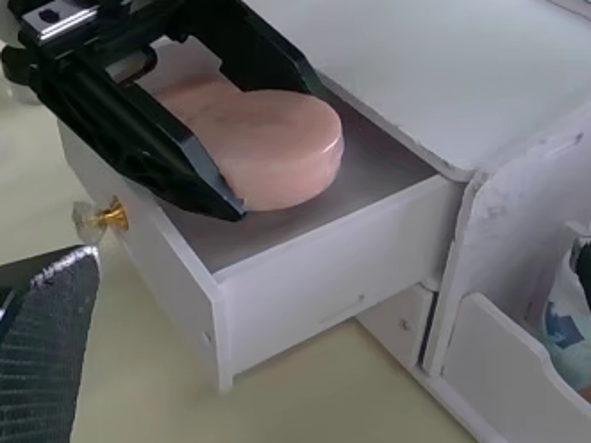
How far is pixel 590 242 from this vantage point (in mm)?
100

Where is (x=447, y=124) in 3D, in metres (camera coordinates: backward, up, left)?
(-0.249, 0.035, -0.053)

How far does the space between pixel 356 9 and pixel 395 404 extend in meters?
0.176

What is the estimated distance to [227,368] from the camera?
231 millimetres

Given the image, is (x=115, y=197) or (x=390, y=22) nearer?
(x=115, y=197)

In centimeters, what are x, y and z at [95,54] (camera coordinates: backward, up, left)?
(-22.3, 5.4, 6.5)

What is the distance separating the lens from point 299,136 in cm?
23.2

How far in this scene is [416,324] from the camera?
284mm

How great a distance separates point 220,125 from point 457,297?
4.33 inches

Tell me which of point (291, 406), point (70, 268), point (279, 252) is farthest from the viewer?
point (291, 406)

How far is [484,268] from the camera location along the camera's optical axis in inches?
10.45

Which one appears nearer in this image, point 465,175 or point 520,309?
point 465,175

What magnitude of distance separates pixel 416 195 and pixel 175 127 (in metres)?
0.083

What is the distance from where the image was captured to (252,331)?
9.02 inches

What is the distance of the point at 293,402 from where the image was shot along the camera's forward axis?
0.980 ft

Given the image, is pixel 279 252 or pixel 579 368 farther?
pixel 579 368

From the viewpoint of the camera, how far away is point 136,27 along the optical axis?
0.795 ft

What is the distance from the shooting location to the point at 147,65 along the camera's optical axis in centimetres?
26.4

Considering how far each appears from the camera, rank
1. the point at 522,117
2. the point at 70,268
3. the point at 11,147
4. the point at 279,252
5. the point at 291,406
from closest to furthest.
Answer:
the point at 70,268, the point at 279,252, the point at 522,117, the point at 291,406, the point at 11,147

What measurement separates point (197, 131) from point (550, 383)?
0.486 feet

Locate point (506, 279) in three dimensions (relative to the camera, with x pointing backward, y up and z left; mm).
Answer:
(-276, -22, -82)

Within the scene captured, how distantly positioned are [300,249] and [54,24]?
102 mm
